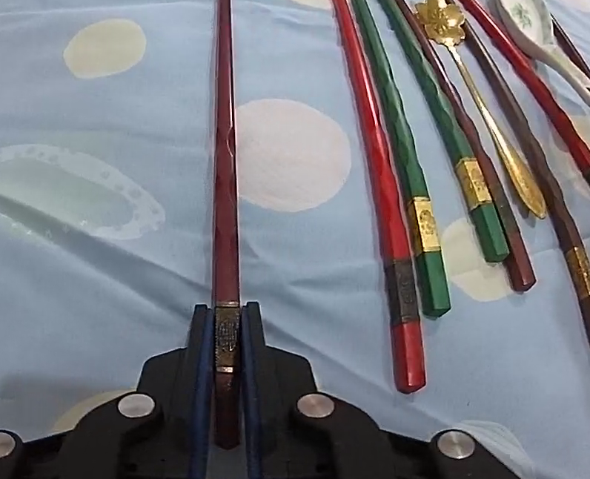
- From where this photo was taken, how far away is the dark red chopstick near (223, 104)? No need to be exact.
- about 6in
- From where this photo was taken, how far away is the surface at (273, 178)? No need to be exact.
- about 6in
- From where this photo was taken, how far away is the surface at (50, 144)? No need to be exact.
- about 5in
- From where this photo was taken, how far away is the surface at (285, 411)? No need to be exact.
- about 3in
